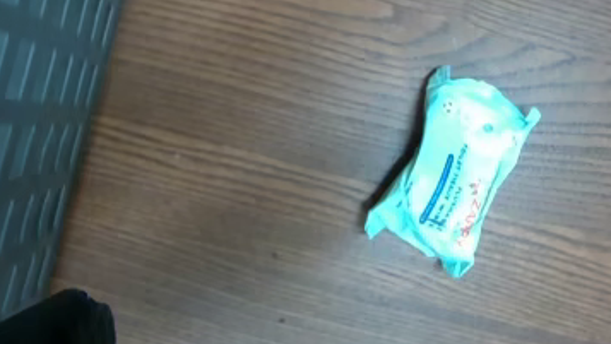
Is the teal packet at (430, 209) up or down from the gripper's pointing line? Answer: down
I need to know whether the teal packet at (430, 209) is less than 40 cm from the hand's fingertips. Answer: yes
